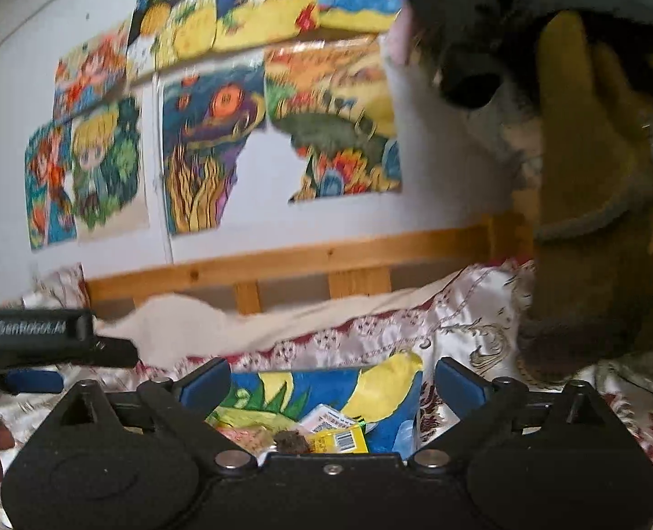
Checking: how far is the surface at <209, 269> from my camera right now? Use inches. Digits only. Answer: 25.1
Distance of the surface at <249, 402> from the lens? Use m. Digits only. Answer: 0.430
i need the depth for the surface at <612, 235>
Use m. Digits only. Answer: 0.199
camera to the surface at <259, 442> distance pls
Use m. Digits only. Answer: 0.309
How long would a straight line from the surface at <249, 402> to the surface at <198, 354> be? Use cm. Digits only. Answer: 16.7
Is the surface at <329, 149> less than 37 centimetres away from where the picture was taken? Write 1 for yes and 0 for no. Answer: 0
